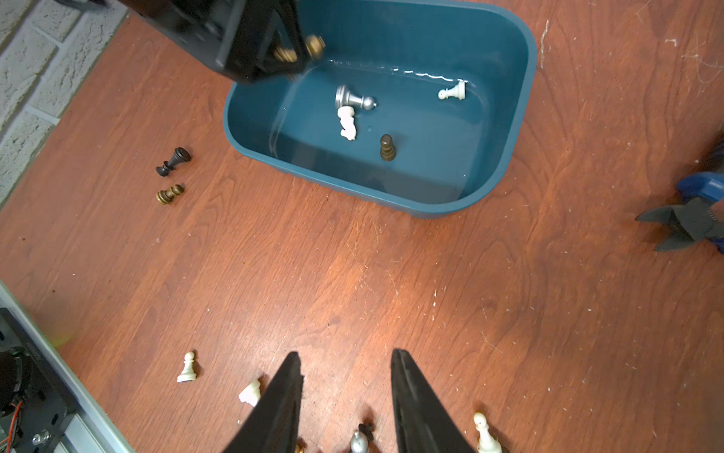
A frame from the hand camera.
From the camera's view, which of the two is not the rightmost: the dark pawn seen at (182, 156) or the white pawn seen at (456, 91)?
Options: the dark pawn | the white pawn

the dark pawn

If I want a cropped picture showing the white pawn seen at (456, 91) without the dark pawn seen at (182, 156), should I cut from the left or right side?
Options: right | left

left

